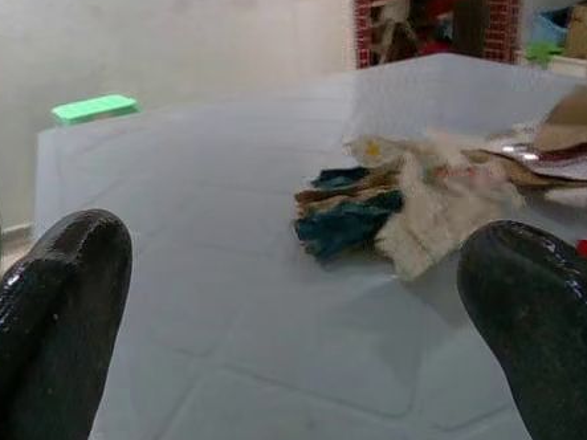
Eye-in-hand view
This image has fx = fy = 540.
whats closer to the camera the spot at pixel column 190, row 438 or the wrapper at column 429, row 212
The spot at pixel column 190, row 438.

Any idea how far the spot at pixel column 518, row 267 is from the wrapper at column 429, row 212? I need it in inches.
10.6 inches.

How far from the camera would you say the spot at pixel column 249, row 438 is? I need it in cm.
22.8 centimeters.

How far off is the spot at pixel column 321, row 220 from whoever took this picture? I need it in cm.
38.0 centimeters.

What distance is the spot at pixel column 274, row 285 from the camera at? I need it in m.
0.327 meters.

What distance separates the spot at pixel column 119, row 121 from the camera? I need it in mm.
818 millimeters.

